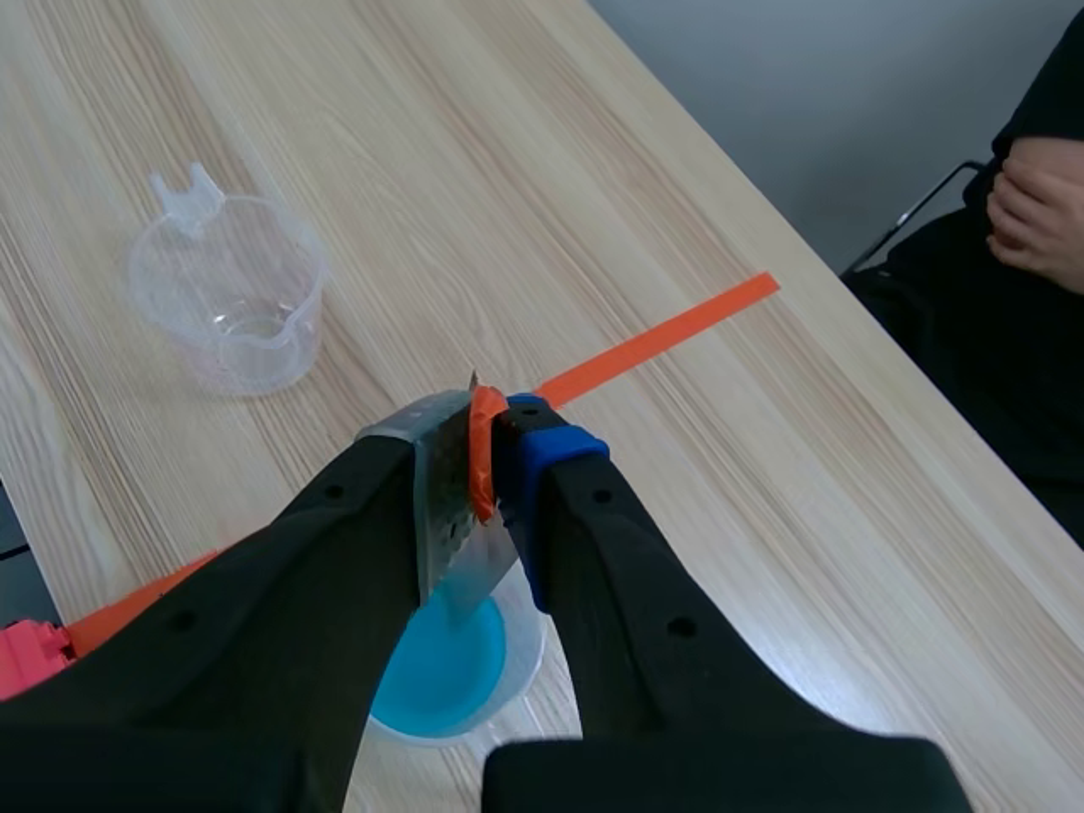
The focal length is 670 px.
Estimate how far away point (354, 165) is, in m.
0.500
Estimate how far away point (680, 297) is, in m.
0.522
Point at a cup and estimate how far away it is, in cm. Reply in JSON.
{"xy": [227, 271], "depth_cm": 39.6}
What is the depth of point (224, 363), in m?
0.348
